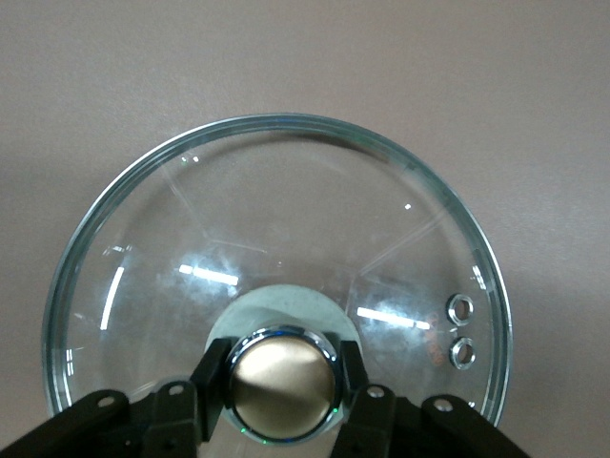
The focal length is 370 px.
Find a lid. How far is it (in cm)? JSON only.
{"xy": [299, 221], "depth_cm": 21.1}
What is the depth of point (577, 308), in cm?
22.3
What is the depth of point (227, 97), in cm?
21.7
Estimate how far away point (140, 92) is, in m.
0.217
